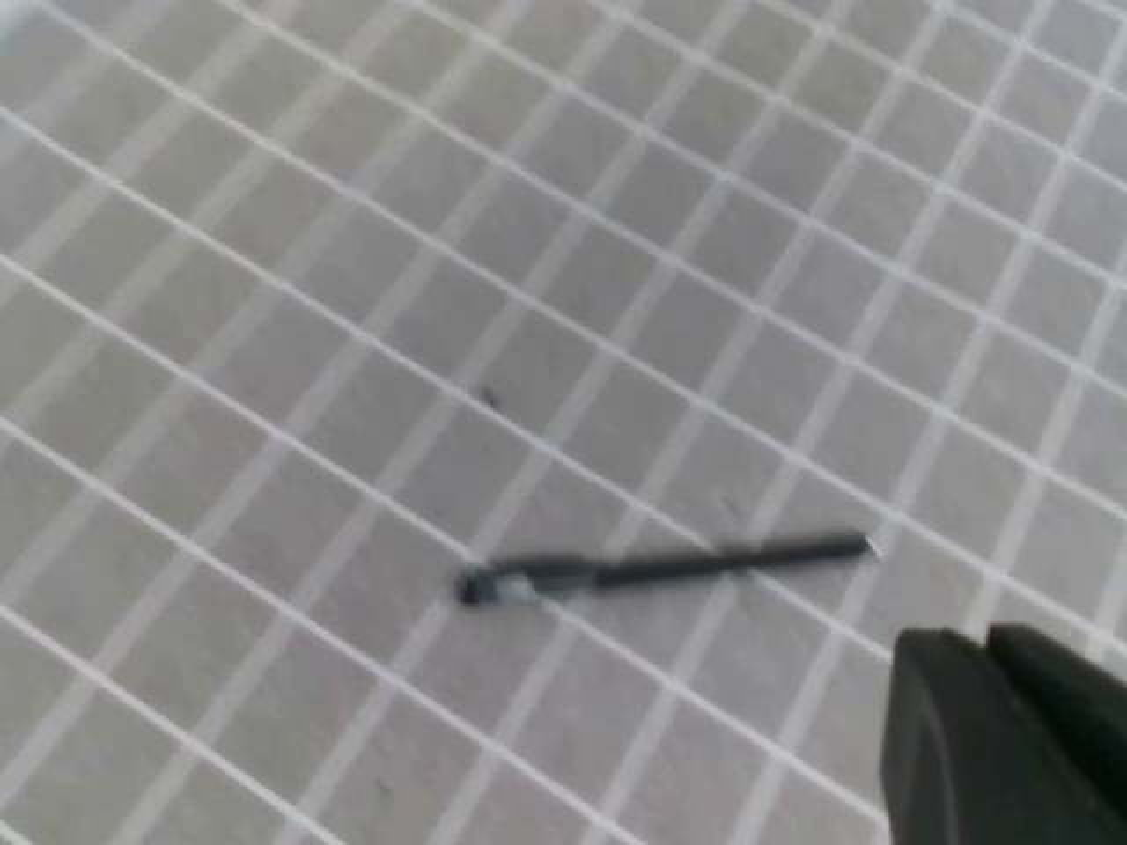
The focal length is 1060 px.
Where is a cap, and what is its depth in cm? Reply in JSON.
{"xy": [550, 573], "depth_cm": 35.0}
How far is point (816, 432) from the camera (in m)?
0.39
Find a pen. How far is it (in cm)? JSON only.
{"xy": [678, 567], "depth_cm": 35.4}
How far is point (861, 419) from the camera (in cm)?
39.3
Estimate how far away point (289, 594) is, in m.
0.34
